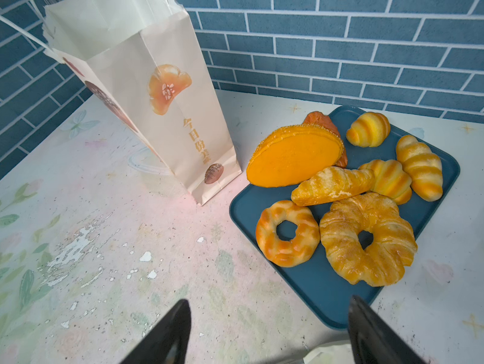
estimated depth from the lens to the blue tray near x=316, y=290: 295 mm
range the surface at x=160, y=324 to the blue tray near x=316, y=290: 280 mm
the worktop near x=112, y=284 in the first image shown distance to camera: 376 mm
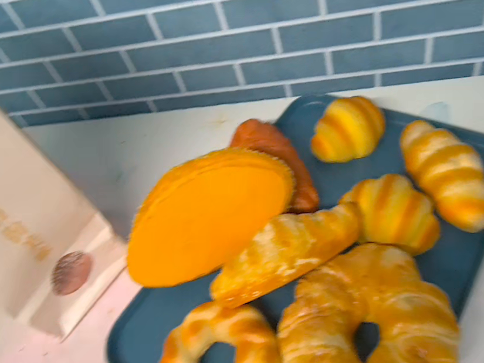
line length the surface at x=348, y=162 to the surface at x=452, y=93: 166 mm
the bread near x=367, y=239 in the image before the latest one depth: 313 mm
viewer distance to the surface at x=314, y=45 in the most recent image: 521 mm
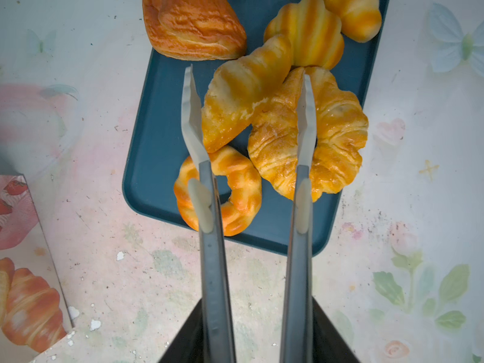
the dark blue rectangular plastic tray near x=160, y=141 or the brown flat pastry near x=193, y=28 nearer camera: The brown flat pastry
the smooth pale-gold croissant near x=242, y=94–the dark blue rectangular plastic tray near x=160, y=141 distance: 135 mm
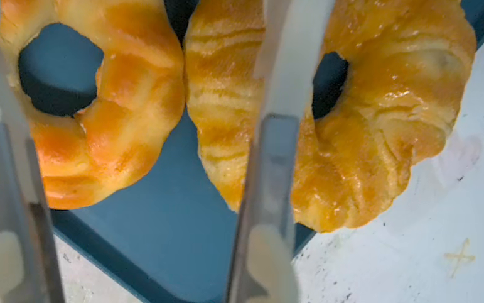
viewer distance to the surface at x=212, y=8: 188 mm
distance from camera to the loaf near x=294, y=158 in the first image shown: 357 mm
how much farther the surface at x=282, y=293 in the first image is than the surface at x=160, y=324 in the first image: 228 mm
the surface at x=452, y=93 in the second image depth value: 478 mm
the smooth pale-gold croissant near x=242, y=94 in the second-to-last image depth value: 202 mm
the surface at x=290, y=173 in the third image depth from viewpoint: 222 mm
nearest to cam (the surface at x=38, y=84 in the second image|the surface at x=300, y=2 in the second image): The surface at x=300, y=2 in the second image
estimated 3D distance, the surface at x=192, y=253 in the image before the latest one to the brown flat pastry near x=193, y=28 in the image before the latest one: 253 mm
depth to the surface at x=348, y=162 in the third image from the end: 444 mm
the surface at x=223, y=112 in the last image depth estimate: 191 mm
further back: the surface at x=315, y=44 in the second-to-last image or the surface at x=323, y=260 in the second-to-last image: The surface at x=323, y=260 in the second-to-last image
